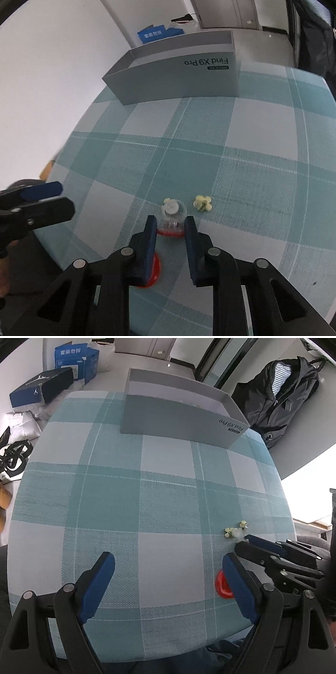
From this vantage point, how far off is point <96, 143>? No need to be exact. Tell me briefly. In camera coordinates, point <96, 143> has a depth of 22 centimeters.
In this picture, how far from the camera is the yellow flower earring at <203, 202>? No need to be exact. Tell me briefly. The depth of the yellow flower earring at <203, 202> is 12 centimeters.
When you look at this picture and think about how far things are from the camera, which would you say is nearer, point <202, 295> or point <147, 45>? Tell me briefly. In the depth comparison of point <202, 295> and point <147, 45>, the closer one is point <202, 295>.
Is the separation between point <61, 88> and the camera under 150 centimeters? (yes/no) Yes.
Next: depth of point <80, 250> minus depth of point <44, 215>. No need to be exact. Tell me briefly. The range offset of point <80, 250> beyond point <44, 215> is 6 centimeters.
